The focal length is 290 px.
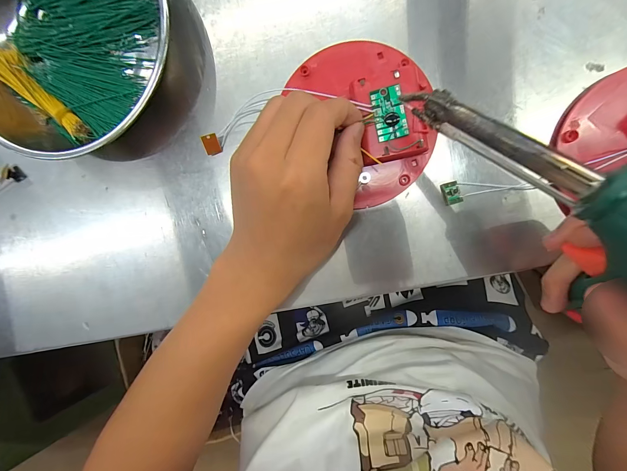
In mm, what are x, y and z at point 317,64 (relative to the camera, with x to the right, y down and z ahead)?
(3, -131, 225)

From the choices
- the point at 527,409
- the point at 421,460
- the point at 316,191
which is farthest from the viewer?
the point at 527,409

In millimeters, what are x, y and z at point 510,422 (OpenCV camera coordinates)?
(201, 191, 299)

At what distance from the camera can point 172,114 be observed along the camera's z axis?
0.285 m

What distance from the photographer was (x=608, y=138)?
203mm

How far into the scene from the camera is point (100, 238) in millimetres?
263

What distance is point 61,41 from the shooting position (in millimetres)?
245

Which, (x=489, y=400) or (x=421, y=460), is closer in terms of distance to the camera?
(x=421, y=460)

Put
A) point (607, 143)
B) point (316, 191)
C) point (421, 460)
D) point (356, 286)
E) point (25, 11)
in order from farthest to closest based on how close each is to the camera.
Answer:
point (356, 286) → point (25, 11) → point (421, 460) → point (607, 143) → point (316, 191)

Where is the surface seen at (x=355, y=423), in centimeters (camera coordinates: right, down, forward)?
(4.1, 18.6, 29.0)

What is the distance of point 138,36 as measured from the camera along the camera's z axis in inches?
9.70

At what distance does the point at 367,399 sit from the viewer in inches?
11.24

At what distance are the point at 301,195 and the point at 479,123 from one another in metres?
0.094

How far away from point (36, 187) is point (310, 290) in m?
0.357

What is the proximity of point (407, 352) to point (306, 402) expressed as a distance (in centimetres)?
11.7

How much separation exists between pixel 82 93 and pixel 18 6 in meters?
0.099

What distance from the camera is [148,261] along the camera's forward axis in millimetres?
262

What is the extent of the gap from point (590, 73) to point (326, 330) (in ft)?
1.124

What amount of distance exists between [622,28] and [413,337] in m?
0.304

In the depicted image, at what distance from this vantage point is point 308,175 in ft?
0.513

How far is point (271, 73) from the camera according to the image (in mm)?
234

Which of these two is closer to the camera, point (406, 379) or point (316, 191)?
point (316, 191)

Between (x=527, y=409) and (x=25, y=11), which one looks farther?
(x=527, y=409)
